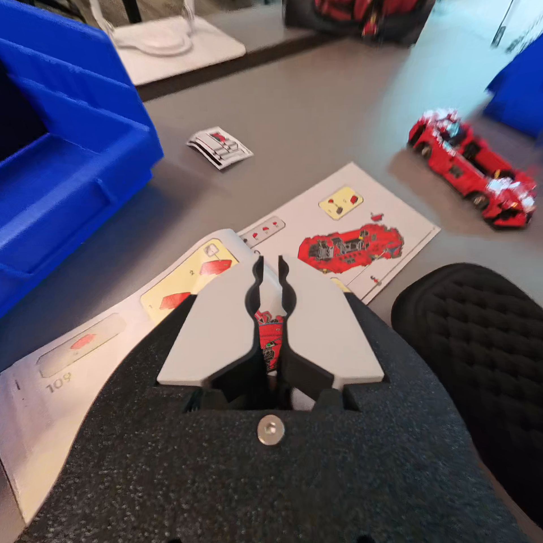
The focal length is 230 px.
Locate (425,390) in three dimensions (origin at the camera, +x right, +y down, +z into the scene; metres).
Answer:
(0.041, 0.032, 0.060)

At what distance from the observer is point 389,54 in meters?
0.433

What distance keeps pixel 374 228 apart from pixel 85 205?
0.251 metres

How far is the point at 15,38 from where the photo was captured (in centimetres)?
17.3

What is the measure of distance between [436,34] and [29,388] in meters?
0.868

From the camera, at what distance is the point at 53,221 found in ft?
0.485

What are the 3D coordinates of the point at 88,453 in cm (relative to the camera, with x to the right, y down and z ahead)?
(-4.0, 4.0, 5.0)

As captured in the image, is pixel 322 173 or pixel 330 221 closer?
pixel 330 221

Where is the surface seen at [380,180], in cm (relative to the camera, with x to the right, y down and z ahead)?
(12.9, -10.8, 27.1)

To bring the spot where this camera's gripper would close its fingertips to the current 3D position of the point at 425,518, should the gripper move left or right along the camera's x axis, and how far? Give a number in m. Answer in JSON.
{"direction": "right", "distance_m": 0.026}

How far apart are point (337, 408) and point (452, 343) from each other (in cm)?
16.4

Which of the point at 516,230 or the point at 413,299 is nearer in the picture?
the point at 413,299

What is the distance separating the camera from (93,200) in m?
0.166

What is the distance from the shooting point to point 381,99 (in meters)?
0.355

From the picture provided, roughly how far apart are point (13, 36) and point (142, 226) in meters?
0.160

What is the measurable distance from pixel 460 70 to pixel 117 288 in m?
0.665

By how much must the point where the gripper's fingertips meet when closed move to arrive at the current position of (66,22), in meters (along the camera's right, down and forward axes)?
(-0.131, -0.151, 0.002)

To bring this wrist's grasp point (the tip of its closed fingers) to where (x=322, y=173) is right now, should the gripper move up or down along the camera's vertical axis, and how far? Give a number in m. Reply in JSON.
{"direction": "up", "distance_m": 0.106}

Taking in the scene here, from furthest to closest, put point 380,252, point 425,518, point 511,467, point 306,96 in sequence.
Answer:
point 306,96 → point 380,252 → point 511,467 → point 425,518

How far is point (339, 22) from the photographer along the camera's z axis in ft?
1.425

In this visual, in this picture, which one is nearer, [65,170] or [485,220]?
[65,170]

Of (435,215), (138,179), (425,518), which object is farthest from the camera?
(435,215)

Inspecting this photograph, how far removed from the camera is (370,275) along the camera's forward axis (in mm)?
210

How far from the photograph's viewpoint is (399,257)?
22.3 centimetres

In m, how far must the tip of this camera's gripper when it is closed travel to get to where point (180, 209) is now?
0.131

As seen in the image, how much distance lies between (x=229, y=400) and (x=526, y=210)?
0.345 m

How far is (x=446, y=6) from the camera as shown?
2.739 m
